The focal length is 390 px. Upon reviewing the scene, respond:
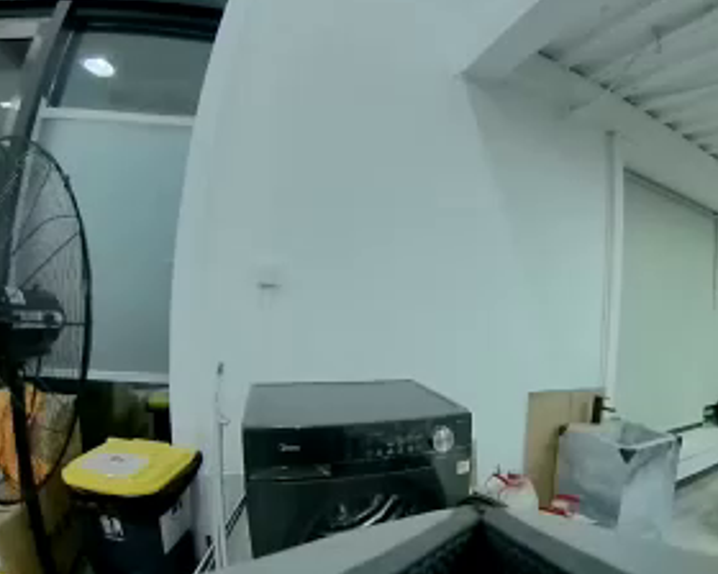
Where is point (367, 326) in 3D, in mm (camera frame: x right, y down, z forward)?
(36, 174, 1715)

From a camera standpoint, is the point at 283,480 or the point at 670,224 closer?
the point at 283,480

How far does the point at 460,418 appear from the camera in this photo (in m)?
0.981

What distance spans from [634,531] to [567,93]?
2.523 metres

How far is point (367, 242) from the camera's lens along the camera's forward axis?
1.732m

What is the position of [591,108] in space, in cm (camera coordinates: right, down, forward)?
(138.4, -117.3, 203.6)

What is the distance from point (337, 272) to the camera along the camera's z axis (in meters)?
1.695

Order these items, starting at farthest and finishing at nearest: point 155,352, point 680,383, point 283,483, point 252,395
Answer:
point 680,383 → point 155,352 → point 252,395 → point 283,483

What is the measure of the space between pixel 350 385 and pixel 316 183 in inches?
34.01

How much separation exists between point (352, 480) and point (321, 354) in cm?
80.1

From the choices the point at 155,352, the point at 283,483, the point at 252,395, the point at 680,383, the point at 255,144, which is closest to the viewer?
the point at 283,483

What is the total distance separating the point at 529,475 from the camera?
74.41 inches

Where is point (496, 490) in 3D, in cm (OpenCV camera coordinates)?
(54.4, 87.0, 143.0)

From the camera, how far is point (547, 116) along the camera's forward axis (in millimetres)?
1997

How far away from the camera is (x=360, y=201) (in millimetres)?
1730

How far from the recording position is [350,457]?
0.900 meters

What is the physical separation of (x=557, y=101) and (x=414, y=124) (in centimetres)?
96.0

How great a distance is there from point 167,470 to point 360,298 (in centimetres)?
99.7

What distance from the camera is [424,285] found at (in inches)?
70.30

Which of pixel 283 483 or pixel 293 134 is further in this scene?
pixel 293 134

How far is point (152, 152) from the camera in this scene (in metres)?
1.862

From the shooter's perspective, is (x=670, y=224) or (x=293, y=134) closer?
(x=293, y=134)

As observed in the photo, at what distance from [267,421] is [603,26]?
227.9 cm
